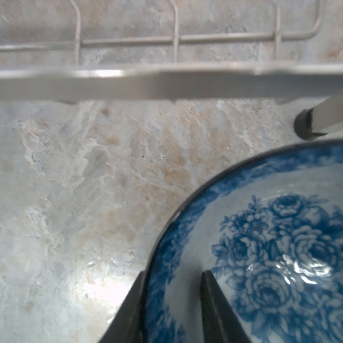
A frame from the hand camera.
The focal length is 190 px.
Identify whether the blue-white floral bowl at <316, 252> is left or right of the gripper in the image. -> right
